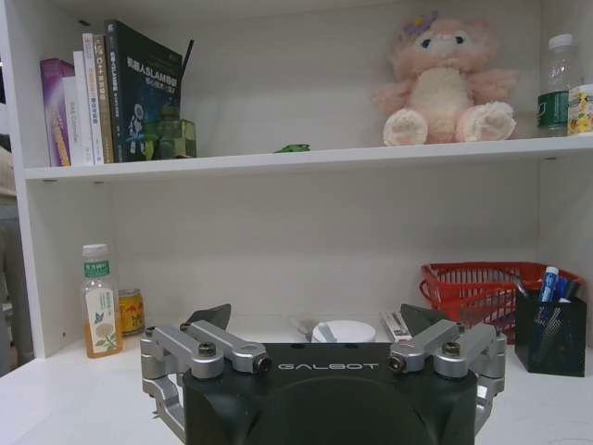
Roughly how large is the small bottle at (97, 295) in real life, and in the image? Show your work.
Real size ≈ 20.4 cm
Edge pixels: (92, 245), (105, 355)
Apparent size = √((105 − 92)² + (355 − 245)²) = 111 px
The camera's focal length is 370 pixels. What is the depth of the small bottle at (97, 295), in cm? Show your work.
Depth = focal length × real size ÷ apparent size = 370 × 20.4 ÷ 111 = 68.0 cm
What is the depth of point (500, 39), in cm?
74.2
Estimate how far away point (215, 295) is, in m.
0.870
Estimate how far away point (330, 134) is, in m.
0.800
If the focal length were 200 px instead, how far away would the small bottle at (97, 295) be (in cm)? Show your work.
Depth = focal length × real size ÷ apparent size = 200 × 20.4 ÷ 111 = 36.8 cm
